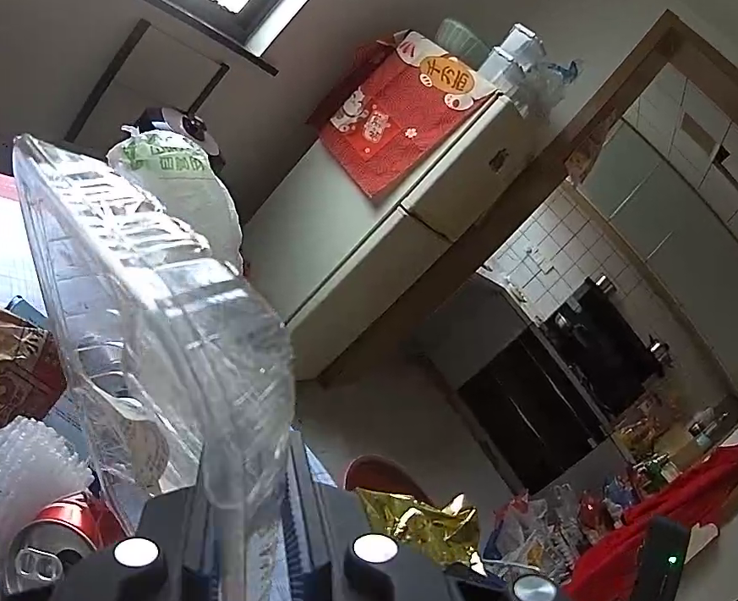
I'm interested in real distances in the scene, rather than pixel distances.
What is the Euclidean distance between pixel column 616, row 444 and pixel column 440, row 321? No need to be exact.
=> about 144 cm
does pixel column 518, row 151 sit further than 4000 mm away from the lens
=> no
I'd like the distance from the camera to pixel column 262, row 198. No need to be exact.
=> about 211 cm
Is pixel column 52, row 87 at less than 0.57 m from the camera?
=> no
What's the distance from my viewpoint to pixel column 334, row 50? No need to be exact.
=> about 174 cm
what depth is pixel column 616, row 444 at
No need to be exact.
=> about 297 cm
